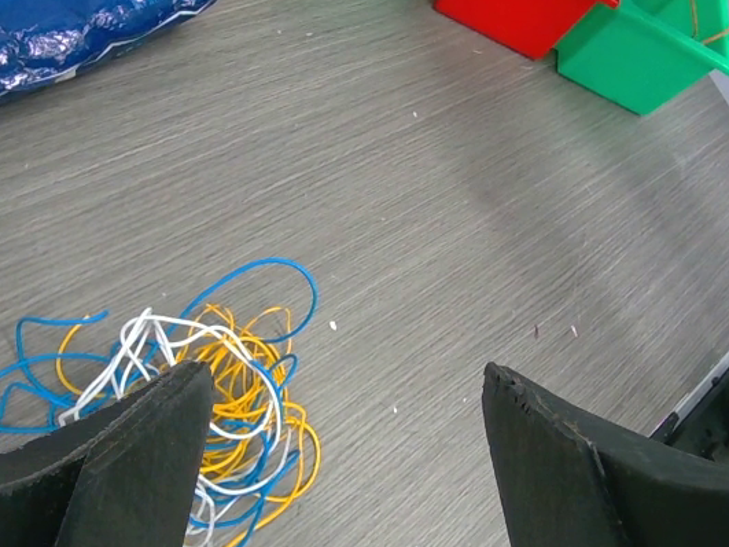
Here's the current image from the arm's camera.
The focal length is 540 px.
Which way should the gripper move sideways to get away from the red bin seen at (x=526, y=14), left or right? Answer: left
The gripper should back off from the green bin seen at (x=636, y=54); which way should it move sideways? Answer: left
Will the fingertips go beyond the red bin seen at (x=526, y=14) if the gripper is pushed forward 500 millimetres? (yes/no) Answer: yes
